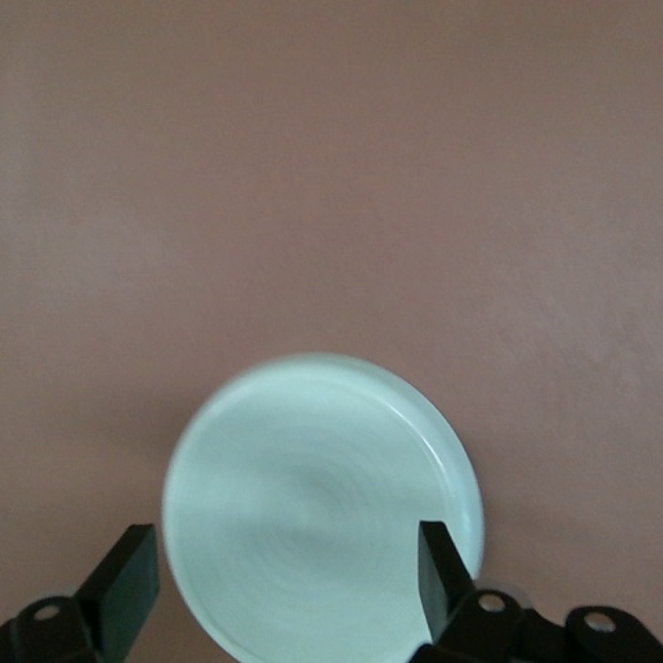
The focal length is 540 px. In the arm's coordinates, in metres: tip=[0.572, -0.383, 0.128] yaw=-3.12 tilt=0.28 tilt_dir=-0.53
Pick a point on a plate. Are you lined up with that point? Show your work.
Plate: pixel (307, 473)
Going straight down, the gripper lands at: (355, 470)
Gap right in the image ≈ -0.026 m
Gap up in the image ≈ -0.002 m
Image right, in the arm's axes = (cos(yaw), sin(yaw)) = (cos(-3.12), sin(-3.12)) = (-1.000, -0.022)
Image up, in the arm's axes = (-sin(yaw), cos(yaw)) = (0.022, -1.000)
Move = gap right × image right + gap up × image up = -0.026 × (-1.000, -0.022) + (-0.002) × (0.022, -1.000) = (0.026, 0.003) m
Goal = tip + move = (0.572, -0.383) + (0.026, 0.003) = (0.598, -0.380) m
Length of the move = √(0.026² + 0.003²) = 0.026 m
Lined up (within 0.02 m)? 0.026 ≥ 0.02, so no
